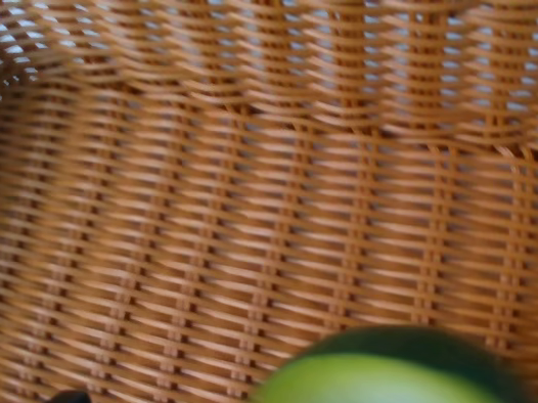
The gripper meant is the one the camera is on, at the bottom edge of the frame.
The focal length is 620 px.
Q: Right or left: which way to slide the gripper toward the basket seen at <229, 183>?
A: Left
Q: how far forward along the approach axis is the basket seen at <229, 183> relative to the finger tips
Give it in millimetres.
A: Approximately 134mm
